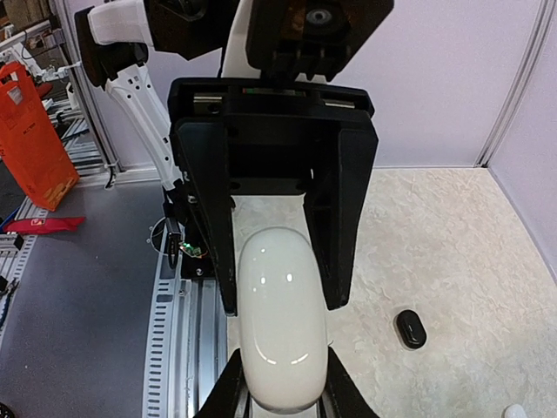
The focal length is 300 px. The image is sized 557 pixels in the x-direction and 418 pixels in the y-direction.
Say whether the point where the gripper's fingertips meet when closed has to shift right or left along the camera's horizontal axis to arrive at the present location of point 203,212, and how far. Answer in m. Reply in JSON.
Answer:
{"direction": "left", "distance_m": 0.030}

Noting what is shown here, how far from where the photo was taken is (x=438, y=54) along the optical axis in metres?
0.509

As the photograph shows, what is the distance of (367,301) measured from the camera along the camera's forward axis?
458mm

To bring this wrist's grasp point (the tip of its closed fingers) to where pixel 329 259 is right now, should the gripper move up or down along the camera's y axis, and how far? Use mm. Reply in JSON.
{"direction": "up", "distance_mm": 31}

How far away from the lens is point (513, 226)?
1.842 ft

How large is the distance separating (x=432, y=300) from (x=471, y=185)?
370 millimetres

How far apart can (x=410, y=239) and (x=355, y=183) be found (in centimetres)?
48.3

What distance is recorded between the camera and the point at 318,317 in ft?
0.223

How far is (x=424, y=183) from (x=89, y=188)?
810 mm

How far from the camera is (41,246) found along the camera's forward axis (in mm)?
505

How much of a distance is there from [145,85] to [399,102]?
20.28 inches

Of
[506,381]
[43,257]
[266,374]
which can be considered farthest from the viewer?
[43,257]

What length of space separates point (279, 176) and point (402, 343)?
0.388 metres

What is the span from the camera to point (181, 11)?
17.9cm

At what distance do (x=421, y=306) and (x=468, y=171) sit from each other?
445 millimetres

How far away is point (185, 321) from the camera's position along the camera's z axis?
430 mm

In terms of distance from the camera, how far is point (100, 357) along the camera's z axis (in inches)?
14.77

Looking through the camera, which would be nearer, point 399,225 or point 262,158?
point 262,158

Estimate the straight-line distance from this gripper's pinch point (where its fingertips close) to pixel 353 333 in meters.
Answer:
0.377

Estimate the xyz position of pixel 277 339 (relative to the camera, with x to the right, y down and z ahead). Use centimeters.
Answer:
(-0.1, 3.0, 6.3)

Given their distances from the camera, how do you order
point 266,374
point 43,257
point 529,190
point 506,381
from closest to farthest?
point 266,374 < point 506,381 < point 43,257 < point 529,190

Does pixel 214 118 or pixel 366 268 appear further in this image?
pixel 366 268

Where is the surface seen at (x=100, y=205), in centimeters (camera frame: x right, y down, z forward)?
(-40.6, -0.6, 58.9)

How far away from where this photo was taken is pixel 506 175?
0.656m

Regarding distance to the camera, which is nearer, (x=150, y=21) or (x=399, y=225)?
(x=150, y=21)

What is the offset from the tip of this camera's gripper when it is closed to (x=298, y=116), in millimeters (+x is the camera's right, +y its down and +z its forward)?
(7, -92, 29)

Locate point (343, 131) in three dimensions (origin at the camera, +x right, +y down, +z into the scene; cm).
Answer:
(2.8, -3.3, 12.4)
